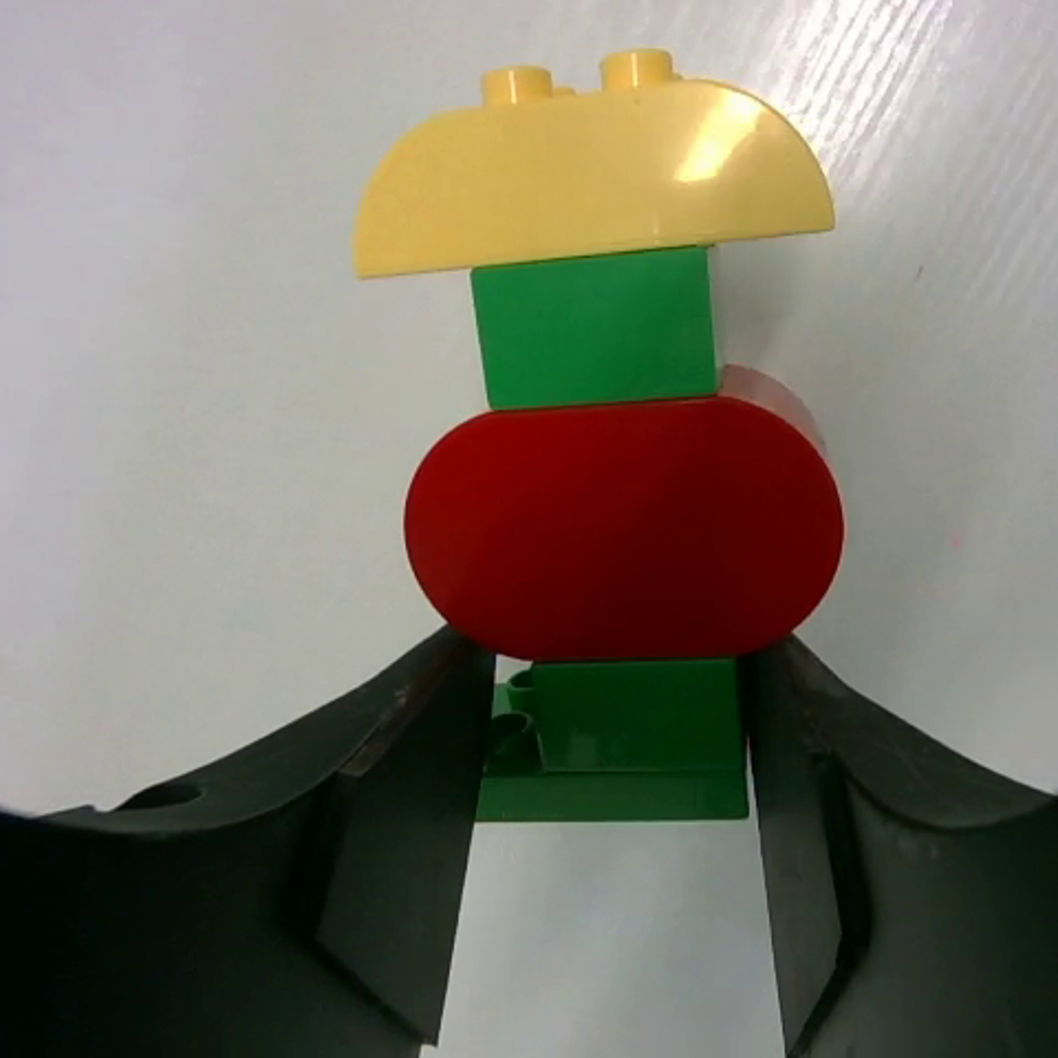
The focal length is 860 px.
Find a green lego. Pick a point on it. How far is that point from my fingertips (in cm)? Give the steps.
Where the fingertips would meet: pixel (615, 636), depth ≈ 14.9 cm
Green lego: pixel (611, 329), depth ≈ 11.0 cm
Forward = object depth − fingertip depth = 11.0 − 14.9 = -3.9 cm
Right of the fingertips ≈ 0.1 cm
Down from the fingertips ≈ -4.3 cm
Total distance = √(forward² + right² + down²) = √((-3.9)² + 0.1² + (-4.3)²) = 5.8 cm
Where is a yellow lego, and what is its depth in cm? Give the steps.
Pixel: (660, 159)
Edge pixels: (373, 177), (799, 134)
Size in pixels = √((799 − 373)² + (177 − 134)²) = 428 px
Physical size ≈ 5.3 cm
Depth = focal length × physical size ÷ size in pixels = 860 × 5.3 ÷ 428 = 10.6 cm
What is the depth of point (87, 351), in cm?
21.7
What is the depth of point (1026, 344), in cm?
17.9
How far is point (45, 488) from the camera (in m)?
0.233
